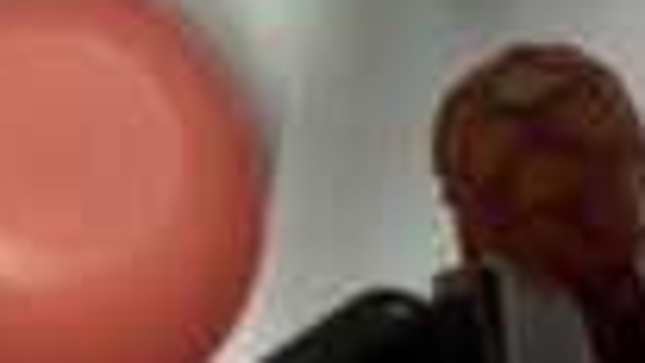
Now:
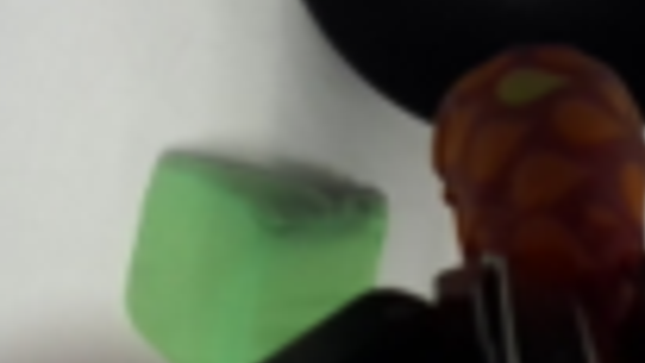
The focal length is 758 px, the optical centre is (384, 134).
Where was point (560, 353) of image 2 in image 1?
on the gripper
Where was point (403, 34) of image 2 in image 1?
out of view
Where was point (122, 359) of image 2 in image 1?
out of view
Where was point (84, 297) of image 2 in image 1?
out of view
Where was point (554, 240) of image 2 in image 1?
on the gripper
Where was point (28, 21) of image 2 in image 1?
out of view
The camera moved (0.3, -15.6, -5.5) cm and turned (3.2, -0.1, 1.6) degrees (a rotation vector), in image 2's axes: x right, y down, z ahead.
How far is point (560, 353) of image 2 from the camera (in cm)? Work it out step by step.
Match in image 1: it moves with the camera, so can't triangulate
Depth by eye ≈ 9.5 cm
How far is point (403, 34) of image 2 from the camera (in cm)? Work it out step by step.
Match in image 1: out of view, so can't triangulate
Depth by eye ≈ 28.2 cm
